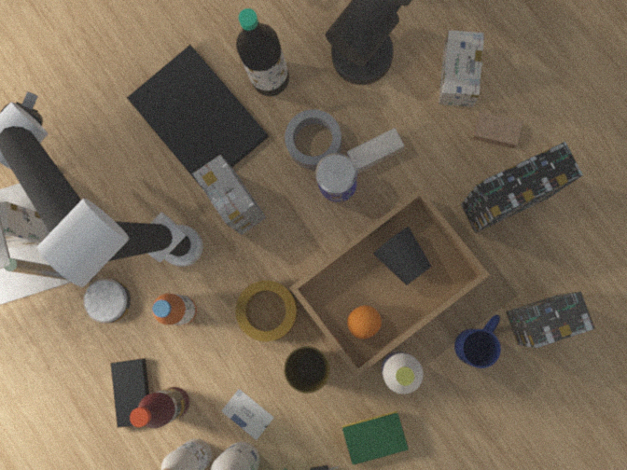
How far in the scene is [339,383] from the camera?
4.656 feet

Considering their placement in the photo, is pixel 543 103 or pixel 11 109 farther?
pixel 543 103

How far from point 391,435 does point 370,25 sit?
0.724 m

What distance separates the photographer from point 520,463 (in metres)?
1.382

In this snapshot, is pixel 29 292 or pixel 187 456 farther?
pixel 29 292

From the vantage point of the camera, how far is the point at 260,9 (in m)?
1.515

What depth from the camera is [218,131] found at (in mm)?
1466

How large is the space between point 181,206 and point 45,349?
38.6cm

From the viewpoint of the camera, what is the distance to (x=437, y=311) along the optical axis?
1349 millimetres

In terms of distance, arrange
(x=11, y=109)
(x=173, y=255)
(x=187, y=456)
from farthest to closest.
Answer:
1. (x=173, y=255)
2. (x=187, y=456)
3. (x=11, y=109)

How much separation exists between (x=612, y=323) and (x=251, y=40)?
83.0 centimetres

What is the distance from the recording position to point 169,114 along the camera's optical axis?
58.15 inches

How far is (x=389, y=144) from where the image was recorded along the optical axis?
1426 millimetres

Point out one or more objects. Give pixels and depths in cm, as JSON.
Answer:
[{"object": "sponge", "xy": [375, 437], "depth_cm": 137.6}, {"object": "cup", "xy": [307, 369], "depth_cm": 142.2}]

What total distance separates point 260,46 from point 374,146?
0.981 ft

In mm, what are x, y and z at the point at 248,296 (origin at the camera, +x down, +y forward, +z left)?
(114, 1401, 121)

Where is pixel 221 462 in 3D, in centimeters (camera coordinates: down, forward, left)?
(38.6, 127.6, 15.6)

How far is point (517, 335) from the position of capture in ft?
4.520
